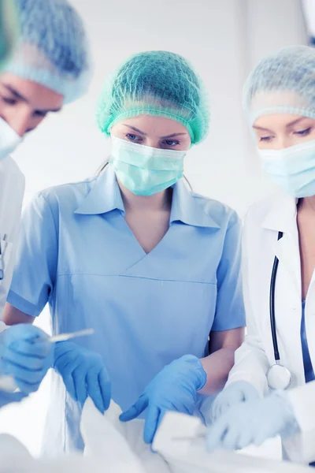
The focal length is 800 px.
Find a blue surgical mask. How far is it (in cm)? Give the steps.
Position in the image: (146, 166)
Edges: (110, 158), (182, 176)
Span in pixels = √((182 - 110)² + (176 - 158)²) = 74 px
True span ≈ 15.0 cm
Distance = focal length · true span / span in pixels = 800 · 15.0 / 74 = 162.2 cm
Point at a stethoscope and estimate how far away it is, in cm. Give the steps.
Position in the image: (277, 369)
Edges: (279, 232), (280, 389)
Span in pixels = √((280 - 279)² + (389 - 232)²) = 157 px
True span ≈ 29.8 cm
Distance = focal length · true span / span in pixels = 800 · 29.8 / 157 = 151.8 cm
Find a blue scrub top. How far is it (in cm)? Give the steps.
Position in the image: (126, 284)
Edges: (12, 305), (239, 248)
Span in pixels = √((239 - 12)² + (305 - 248)²) = 234 px
True span ≈ 48.8 cm
Distance = focal length · true span / span in pixels = 800 · 48.8 / 234 = 166.8 cm
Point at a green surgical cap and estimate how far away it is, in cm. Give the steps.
Position in the image: (155, 93)
Edges: (104, 89), (205, 97)
Span in pixels = √((205 - 104)² + (97 - 89)²) = 101 px
True span ≈ 20.4 cm
Distance = focal length · true span / span in pixels = 800 · 20.4 / 101 = 161.6 cm
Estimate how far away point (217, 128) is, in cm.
175.8
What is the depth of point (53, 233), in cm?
165.8
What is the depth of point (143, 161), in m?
1.597
